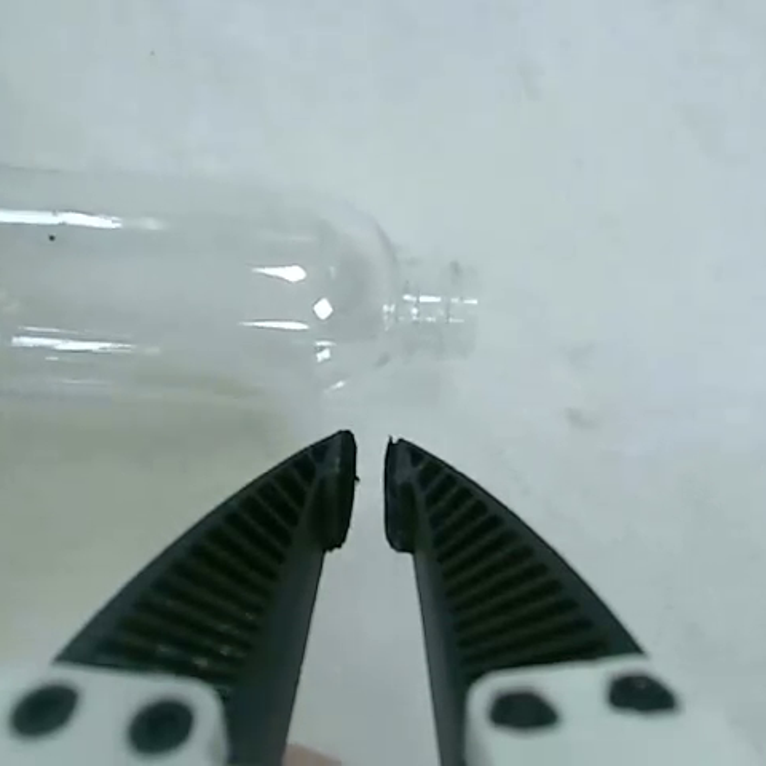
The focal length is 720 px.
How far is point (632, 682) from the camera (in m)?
0.08
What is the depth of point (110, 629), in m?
0.09
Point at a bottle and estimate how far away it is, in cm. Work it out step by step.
Position in the image: (35, 283)
Edges: (173, 397), (181, 178)
Apparent size = sqrt((181 - 173)^2 + (397 - 178)^2) = 219 px
Physical size ≈ 4.8 cm
Distance = focal length * physical size / apparent size = 720 * 4.8 / 219 = 15.8 cm
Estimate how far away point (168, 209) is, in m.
0.15
